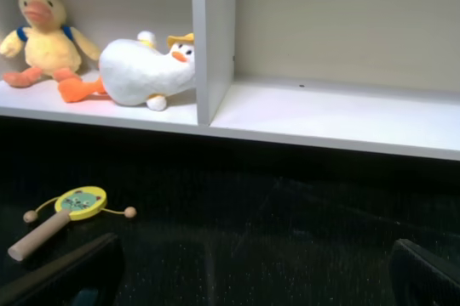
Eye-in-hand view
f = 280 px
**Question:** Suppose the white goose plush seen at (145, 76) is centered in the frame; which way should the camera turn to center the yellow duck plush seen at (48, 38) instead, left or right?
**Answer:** left

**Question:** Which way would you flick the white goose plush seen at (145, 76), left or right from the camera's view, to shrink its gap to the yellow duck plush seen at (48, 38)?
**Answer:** left

